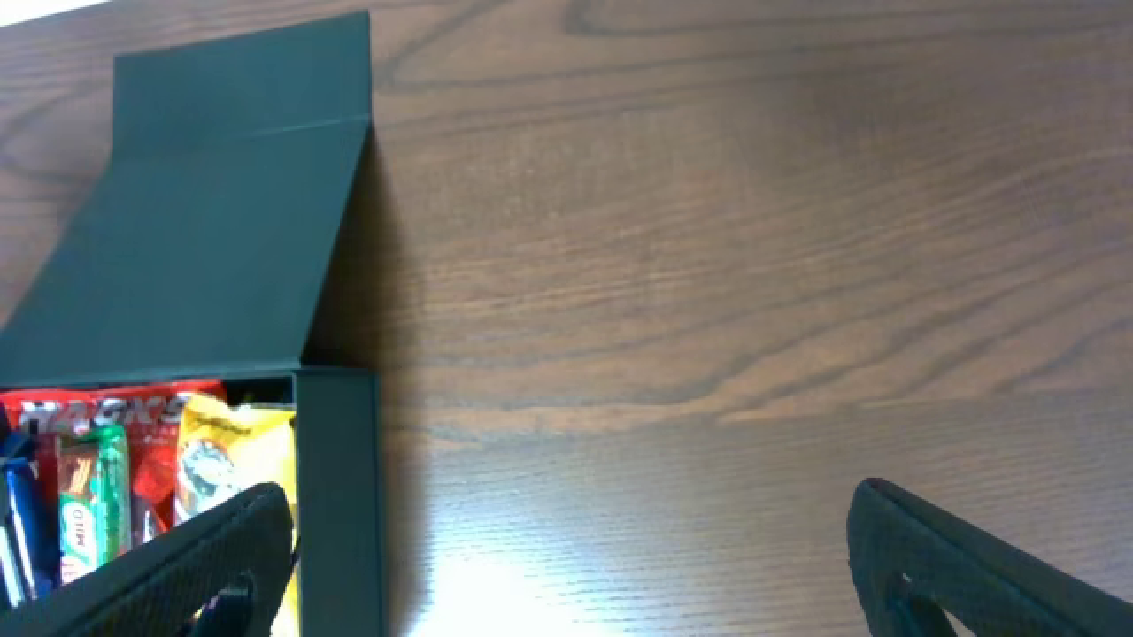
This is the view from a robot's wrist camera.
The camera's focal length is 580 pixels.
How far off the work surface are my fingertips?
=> Around 0.241 meters
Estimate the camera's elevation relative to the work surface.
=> Around 0.338 meters
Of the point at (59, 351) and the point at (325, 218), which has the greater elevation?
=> The point at (59, 351)
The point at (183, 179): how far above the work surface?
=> Around 0.022 meters
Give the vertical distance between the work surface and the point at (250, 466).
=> Around 0.082 meters
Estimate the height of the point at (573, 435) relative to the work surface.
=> Around 0.000 meters
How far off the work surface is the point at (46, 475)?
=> Around 0.072 meters
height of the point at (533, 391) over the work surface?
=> Around 0.000 meters
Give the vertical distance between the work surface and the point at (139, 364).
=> Around 0.084 meters
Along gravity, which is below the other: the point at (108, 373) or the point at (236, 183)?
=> The point at (236, 183)
